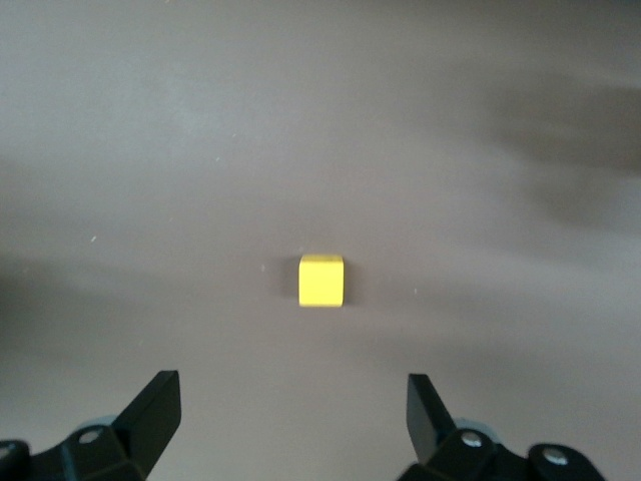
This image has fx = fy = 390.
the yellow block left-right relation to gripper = right
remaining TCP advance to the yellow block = 27 cm
